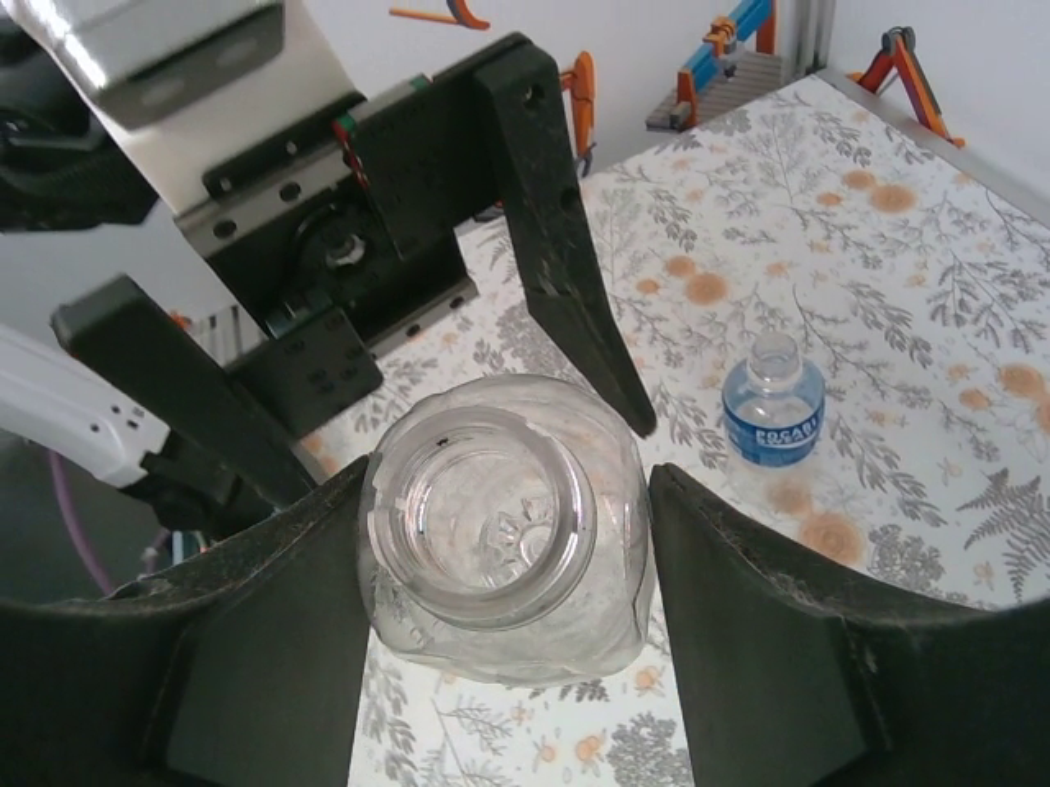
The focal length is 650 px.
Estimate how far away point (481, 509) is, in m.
0.133
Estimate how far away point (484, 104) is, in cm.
17.9
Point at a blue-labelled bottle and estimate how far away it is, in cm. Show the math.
Position in the image: (771, 407)
Edges: (722, 400), (824, 400)
Span in the image = 824 - 722 = 102 px
Actual span: about 5.9 cm
Depth = focal length * actual span / span in the image = 650 * 5.9 / 102 = 37.6 cm
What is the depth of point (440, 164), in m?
0.191
